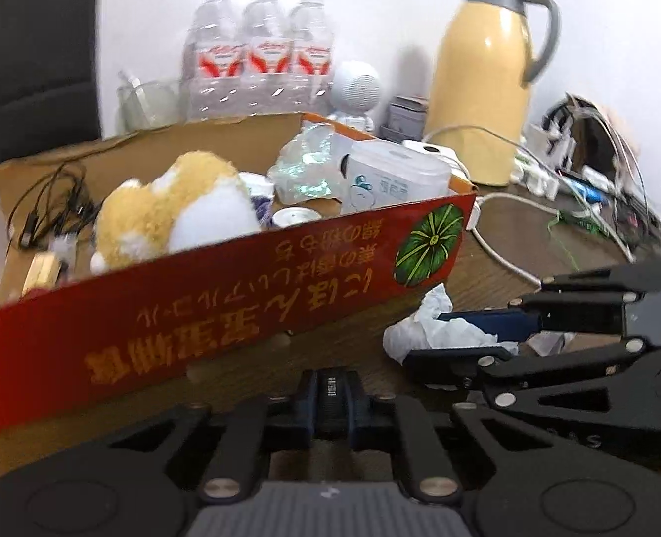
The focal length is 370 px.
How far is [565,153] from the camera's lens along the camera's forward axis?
47.5 centimetres

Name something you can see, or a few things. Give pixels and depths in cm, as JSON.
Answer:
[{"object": "yellow thermos", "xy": [487, 81], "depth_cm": 39.2}]

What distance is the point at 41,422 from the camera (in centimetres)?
12.5

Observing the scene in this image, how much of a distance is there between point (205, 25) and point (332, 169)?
25.0 centimetres

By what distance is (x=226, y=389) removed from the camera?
0.16 m

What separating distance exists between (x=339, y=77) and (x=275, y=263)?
0.40 metres

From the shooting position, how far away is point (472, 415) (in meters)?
0.09

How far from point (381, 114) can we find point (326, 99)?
150 millimetres

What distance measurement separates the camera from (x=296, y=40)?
40.6cm

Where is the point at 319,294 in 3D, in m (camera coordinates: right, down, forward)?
(-0.006, 0.013, 0.190)

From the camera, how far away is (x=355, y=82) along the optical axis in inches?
18.11

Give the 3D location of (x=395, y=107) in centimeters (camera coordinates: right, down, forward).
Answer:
(10.8, -27.3, 57.6)

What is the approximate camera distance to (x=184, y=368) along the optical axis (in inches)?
6.47

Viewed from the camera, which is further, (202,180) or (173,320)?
(202,180)

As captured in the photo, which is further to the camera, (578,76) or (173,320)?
(578,76)

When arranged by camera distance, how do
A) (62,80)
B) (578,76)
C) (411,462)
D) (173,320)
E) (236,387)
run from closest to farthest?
(411,462) → (173,320) → (236,387) → (62,80) → (578,76)

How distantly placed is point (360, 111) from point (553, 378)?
468mm

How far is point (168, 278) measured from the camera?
0.13 meters
